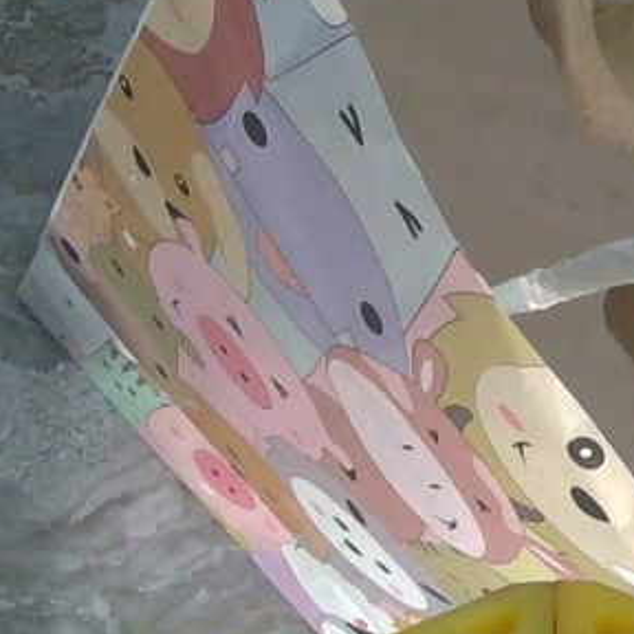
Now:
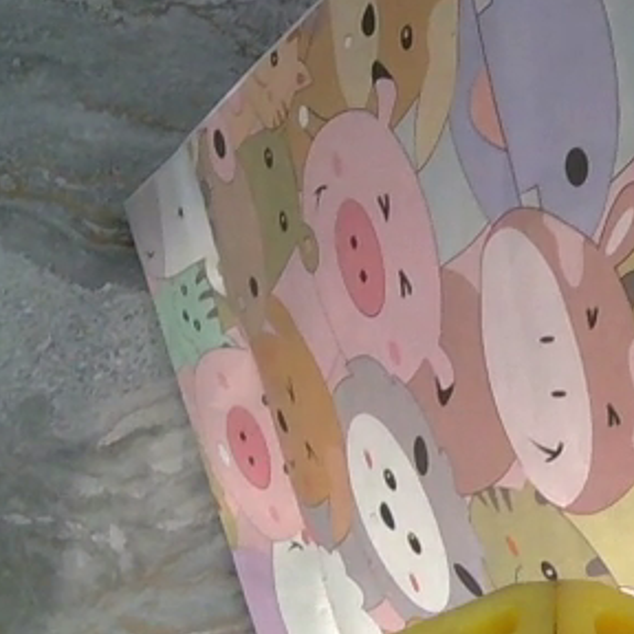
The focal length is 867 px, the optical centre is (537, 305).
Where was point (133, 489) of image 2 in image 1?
[111, 558]
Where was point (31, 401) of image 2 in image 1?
[0, 489]
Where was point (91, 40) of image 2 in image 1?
[13, 123]
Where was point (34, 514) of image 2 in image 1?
[16, 596]
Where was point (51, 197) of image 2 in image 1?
out of view
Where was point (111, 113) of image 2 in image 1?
[42, 193]
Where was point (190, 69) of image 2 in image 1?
hidden
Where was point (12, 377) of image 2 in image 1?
out of view
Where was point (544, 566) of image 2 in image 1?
out of view
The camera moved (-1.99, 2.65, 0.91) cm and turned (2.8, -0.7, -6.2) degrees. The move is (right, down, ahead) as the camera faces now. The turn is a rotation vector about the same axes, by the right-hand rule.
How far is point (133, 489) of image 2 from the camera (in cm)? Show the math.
Match in image 1: (111, 558)
Lens distortion: small
Corrected for the turn = (111, 558) rotated by (-2.8, 0.7, 6.2) degrees = (91, 555)
Disparity in y = 555 - 489 = 66 px
Pixels from centre = 555 - 305 = 250 px
Depth = (focal length · move down - pixels from centre · move ahead) / disparity = (867 · 2.65 - 250 · 0.91) / 66 = (2297.55 - 227.5) / 66 = 2070.05 / 66 = 31.4 cm
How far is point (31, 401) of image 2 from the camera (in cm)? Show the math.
Match in image 1: (0, 489)
Lens distortion: too large to triangulate
Estimated depth ≈ 29.2 cm
